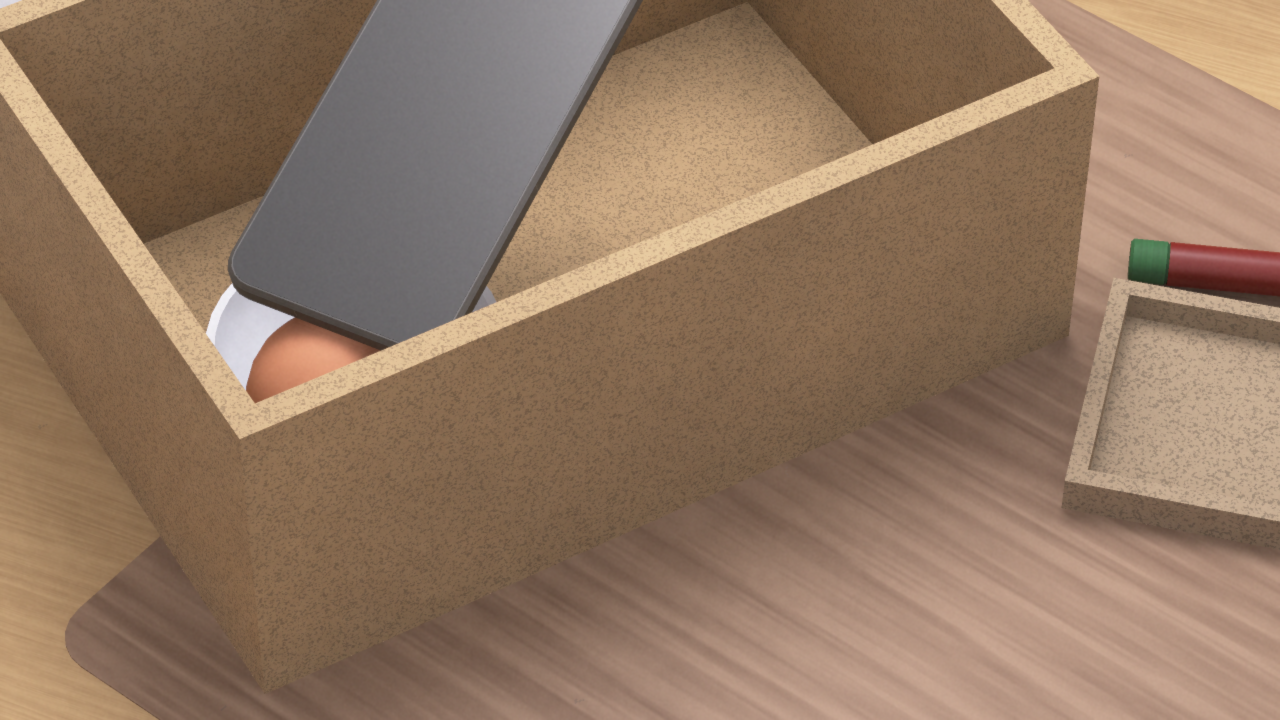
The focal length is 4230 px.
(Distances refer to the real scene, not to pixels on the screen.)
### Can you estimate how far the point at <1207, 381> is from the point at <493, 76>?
About 0.26 meters.

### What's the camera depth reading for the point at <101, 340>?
About 1.32 meters.

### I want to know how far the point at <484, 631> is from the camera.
About 1.32 meters.

